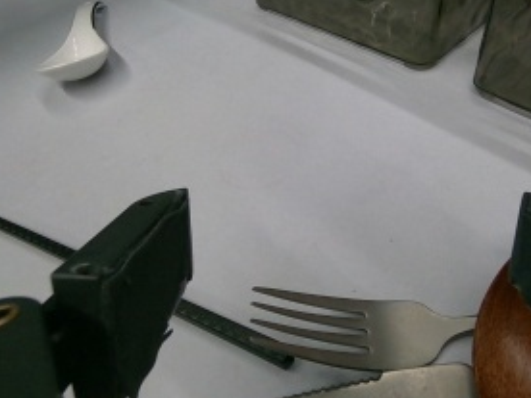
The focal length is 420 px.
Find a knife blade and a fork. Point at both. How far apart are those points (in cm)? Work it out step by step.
Knife blade: at (429, 387), depth ~ 12.3 cm
Fork: at (395, 333), depth ~ 13.5 cm
Offset across the image ~ 1.4 cm
Depth offset = 13.5 - 12.3 = 1.2 cm
Distance = sqrt(offset across the image**2 + depth offset**2) = sqrt(1.4**2 + 1.2**2) = 1.8 cm
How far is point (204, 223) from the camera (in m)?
0.18
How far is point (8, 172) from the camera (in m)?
0.22
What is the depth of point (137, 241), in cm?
6.9
